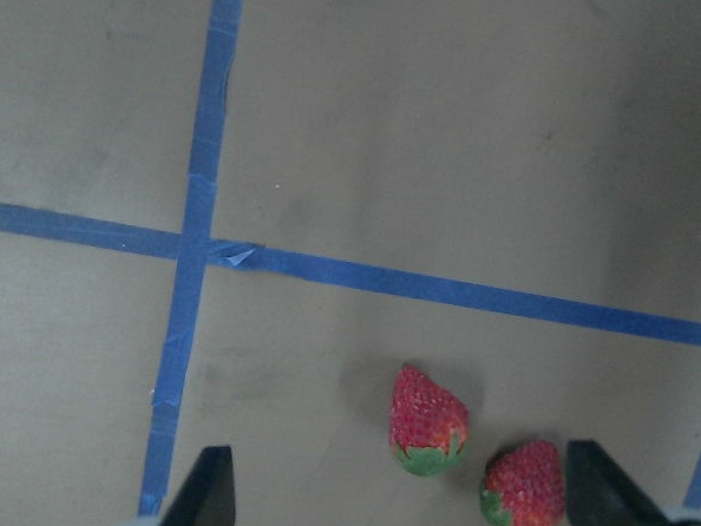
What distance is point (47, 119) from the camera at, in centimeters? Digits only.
18.4
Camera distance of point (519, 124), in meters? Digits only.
0.202
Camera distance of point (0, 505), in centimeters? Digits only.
21.1
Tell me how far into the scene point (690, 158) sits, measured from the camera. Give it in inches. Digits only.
8.3
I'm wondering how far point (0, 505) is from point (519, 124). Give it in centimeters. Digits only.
24.5
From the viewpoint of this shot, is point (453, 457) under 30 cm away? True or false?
True.
